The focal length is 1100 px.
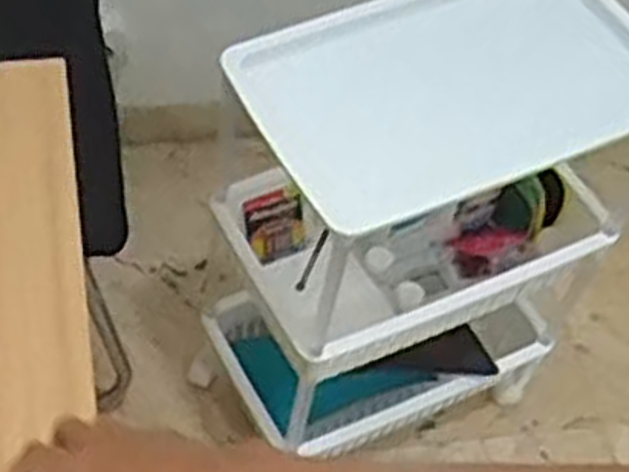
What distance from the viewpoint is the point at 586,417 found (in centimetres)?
168.0

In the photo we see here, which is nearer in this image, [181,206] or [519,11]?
[519,11]

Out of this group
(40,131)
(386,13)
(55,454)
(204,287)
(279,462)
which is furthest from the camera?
(204,287)

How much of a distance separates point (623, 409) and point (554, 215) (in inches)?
16.46

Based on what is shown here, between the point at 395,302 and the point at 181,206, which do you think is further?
the point at 181,206

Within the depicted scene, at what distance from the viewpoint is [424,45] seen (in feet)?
4.129

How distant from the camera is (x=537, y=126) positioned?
4.184ft

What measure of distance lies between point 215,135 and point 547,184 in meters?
0.613

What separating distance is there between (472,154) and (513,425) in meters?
0.546

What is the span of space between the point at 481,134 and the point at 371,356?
295mm

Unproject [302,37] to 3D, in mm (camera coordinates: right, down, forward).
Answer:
(-14, -209, 1179)

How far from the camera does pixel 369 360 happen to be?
53.22 inches

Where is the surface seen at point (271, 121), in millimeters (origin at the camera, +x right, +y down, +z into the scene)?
(-47, -122, 1188)

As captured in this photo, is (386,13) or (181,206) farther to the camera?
(181,206)

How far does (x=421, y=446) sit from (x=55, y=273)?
87.8 cm

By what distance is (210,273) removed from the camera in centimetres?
174.0

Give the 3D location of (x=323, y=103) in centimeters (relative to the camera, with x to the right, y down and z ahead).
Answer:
(0.9, -14.6, 123.6)

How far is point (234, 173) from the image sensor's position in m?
1.825

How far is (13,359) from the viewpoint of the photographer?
0.862 m

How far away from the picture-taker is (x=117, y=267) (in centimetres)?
172.5

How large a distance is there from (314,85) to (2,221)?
0.415 meters

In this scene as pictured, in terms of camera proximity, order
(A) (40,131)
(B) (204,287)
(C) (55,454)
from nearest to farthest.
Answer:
(C) (55,454), (A) (40,131), (B) (204,287)

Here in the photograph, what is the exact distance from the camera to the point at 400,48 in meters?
1.240
